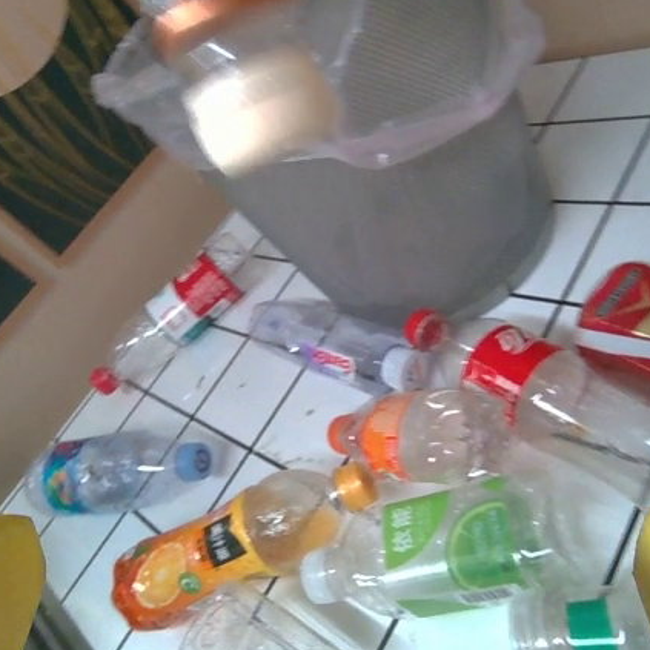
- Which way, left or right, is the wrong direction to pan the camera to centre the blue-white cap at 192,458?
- right
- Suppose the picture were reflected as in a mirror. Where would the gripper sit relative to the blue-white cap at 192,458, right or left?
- left
